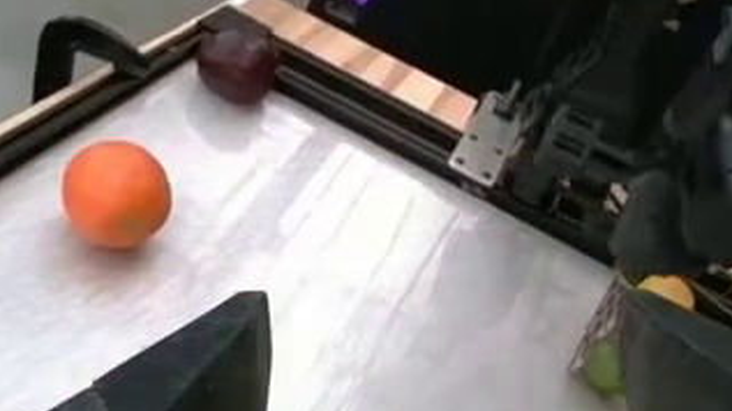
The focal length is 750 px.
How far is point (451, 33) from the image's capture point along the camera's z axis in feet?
6.43

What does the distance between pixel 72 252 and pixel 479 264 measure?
33.4 centimetres

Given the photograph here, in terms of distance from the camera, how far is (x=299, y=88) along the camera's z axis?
2.489 feet

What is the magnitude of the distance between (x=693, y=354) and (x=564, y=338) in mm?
567

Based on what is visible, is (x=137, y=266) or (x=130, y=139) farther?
(x=130, y=139)

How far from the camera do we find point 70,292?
19.48 inches

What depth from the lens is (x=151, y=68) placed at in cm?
68.4

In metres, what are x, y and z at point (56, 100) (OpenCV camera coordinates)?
(-0.252, -0.086, 0.609)

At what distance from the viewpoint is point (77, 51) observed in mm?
685

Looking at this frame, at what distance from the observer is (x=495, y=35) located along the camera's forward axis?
6.290 feet

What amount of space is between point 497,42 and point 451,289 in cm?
141.0

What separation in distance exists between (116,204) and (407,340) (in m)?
0.23

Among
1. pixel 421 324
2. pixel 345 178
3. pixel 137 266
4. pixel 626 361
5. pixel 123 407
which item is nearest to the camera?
pixel 123 407

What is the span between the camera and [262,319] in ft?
0.33

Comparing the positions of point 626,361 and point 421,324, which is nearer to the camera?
point 626,361

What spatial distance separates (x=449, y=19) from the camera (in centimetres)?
195.2

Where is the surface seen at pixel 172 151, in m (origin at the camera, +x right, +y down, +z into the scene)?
(-0.164, -0.046, 0.633)

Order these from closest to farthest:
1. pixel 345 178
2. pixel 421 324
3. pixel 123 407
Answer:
pixel 123 407
pixel 421 324
pixel 345 178

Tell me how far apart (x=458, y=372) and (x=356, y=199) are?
18.8 cm

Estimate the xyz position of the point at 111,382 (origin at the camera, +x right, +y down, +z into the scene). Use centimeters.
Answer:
(-2.6, 1.8, 7.7)

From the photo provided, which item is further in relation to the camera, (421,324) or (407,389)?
(421,324)

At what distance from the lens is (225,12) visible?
0.81m

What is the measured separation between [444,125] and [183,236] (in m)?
0.34
